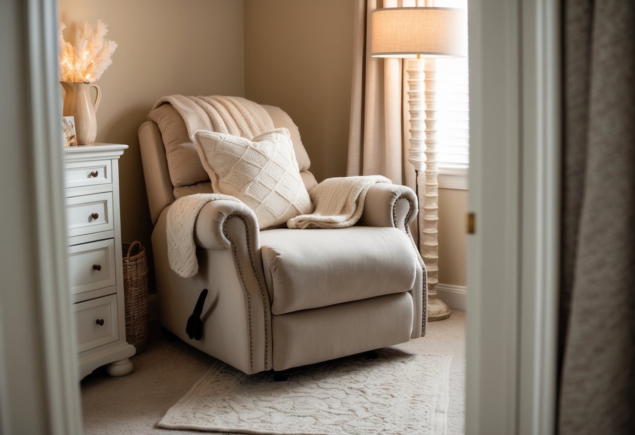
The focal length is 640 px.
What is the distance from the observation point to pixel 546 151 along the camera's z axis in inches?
37.4

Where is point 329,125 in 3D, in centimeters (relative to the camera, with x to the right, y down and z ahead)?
(7, -52, 367)

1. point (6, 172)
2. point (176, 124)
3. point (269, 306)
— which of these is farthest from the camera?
point (176, 124)

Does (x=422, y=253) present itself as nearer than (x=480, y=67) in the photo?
No

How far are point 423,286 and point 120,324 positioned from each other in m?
1.24

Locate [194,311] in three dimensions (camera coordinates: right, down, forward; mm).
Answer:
(-478, 367, 2496)

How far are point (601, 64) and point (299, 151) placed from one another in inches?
93.1

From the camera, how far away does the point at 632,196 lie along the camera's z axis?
89 cm

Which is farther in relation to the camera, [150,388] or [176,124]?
[176,124]

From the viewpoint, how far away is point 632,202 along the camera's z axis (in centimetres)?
90

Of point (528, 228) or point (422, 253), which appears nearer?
point (528, 228)

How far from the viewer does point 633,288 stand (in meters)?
0.91

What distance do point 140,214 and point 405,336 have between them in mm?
1446

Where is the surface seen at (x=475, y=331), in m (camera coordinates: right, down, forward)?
(0.26, 0.19, 1.06)

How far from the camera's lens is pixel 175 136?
111 inches

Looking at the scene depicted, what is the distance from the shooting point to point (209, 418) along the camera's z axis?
212 centimetres

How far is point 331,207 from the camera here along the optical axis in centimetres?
278

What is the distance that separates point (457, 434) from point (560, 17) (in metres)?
1.43

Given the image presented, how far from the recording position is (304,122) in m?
3.76

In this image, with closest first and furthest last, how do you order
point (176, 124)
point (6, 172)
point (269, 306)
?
point (6, 172), point (269, 306), point (176, 124)

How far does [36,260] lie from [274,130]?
6.71ft

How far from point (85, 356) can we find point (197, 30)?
1909mm

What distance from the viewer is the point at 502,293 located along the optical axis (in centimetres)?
101
